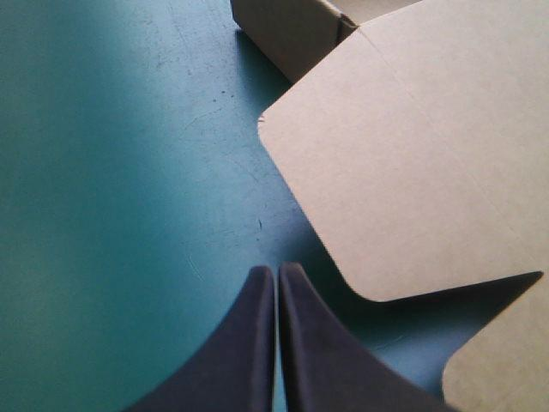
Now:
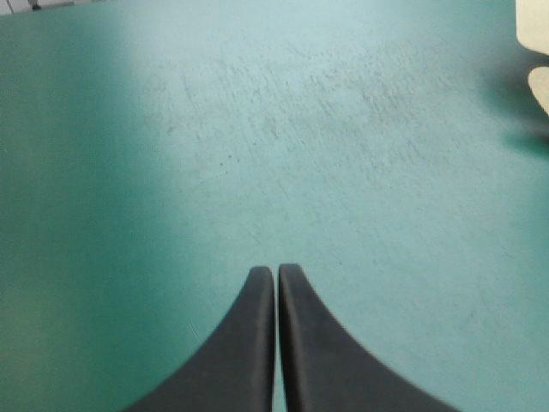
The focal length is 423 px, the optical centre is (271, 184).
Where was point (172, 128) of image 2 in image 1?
[161, 63]
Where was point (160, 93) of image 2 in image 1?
[147, 26]
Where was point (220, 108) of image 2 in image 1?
[211, 41]
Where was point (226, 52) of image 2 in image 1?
out of view
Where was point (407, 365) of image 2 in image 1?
hidden
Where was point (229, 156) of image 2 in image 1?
[222, 92]
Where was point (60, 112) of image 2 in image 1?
[42, 49]
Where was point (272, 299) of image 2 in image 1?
on the gripper
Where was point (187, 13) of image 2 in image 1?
out of view
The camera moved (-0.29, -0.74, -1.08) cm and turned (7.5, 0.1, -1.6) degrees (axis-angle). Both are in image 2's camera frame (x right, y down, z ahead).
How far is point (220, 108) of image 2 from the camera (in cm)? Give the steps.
Same point in image 1: (211, 41)
Lens distortion: small
Without the rotation = (211, 41) rotated by (-7.5, -0.1, 1.6) degrees = (215, 99)
Disparity in y = 99 - 108 = -9 px, too small to triangulate
Depth by eye ≈ 45.3 cm
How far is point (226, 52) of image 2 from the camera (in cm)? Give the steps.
Same point in image 1: out of view, so can't triangulate
Depth by eye ≈ 53.3 cm
